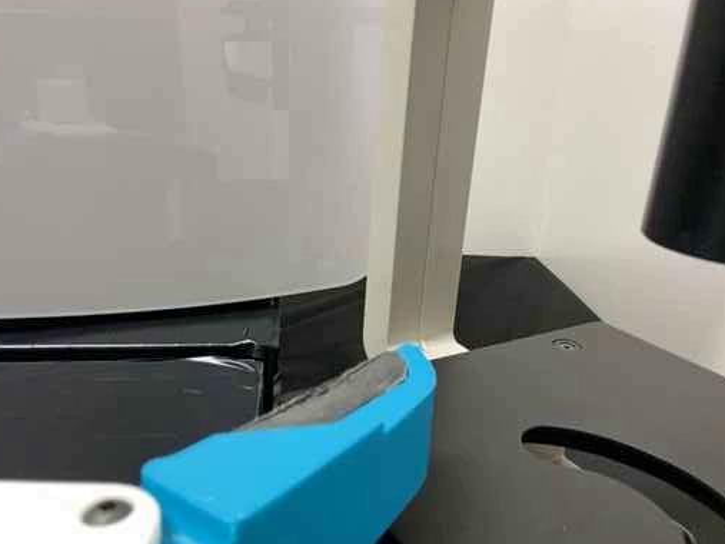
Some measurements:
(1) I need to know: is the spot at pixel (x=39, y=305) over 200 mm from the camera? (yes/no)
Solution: yes
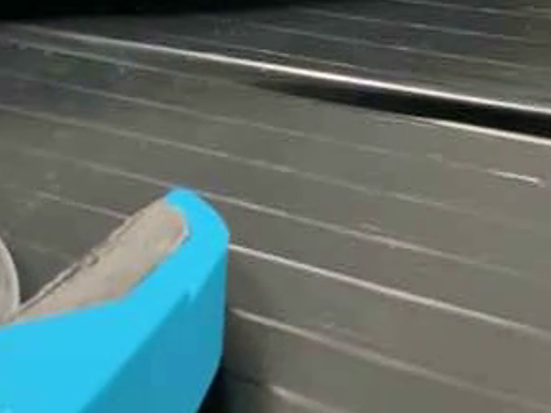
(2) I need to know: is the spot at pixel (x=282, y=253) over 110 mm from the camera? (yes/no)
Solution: yes
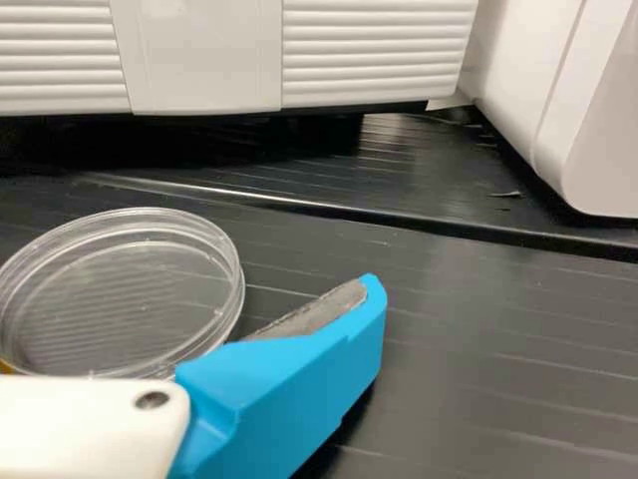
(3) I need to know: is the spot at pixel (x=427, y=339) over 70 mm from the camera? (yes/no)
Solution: yes
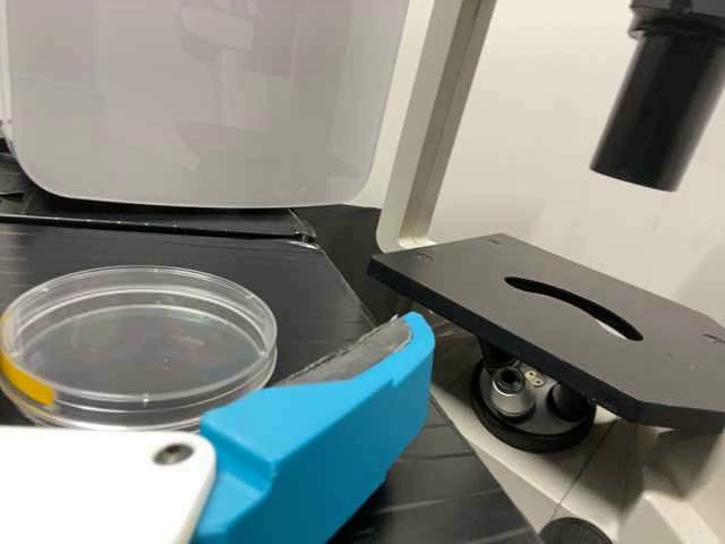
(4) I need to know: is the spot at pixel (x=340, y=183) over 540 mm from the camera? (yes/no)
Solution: no
